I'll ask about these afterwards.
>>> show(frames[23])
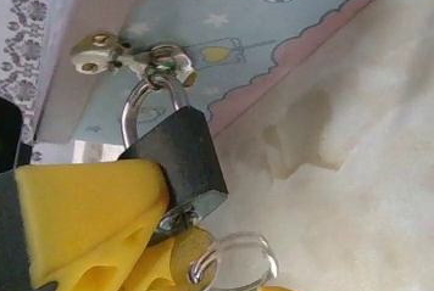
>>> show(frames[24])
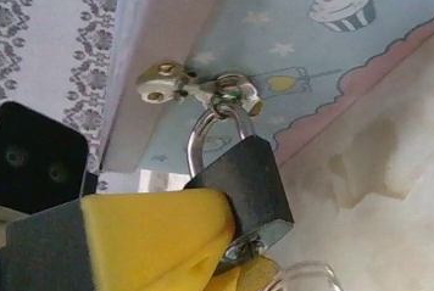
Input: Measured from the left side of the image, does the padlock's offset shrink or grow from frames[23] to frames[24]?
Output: grow
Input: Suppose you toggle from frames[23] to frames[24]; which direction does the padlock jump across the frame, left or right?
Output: right
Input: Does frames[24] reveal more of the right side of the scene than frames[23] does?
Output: no
